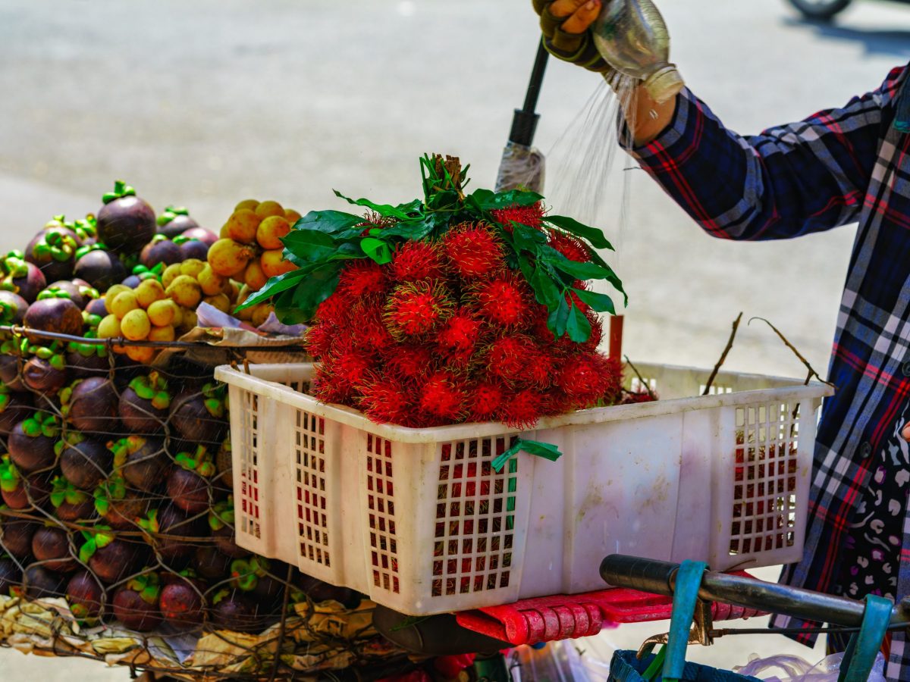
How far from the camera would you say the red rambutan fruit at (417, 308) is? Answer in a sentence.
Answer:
The range from the camera to the red rambutan fruit at (417, 308) is 121 cm.
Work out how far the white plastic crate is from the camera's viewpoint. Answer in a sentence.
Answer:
Looking through the camera, the white plastic crate is about 129 cm away.
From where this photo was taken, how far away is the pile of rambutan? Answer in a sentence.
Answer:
In this image, the depth of the pile of rambutan is roughly 123 cm.
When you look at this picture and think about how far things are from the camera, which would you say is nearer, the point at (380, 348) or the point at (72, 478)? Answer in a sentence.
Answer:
Looking at the point at (380, 348) and the point at (72, 478), the camera sits closer to the point at (380, 348).
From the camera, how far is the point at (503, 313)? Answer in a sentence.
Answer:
Looking through the camera, the point at (503, 313) is about 122 cm away.
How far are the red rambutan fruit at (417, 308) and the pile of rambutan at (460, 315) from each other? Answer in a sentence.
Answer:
The pile of rambutan at (460, 315) lies at a distance from the red rambutan fruit at (417, 308) of about 4 cm.
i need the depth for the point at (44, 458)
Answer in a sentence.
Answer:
Looking through the camera, the point at (44, 458) is about 158 cm away.
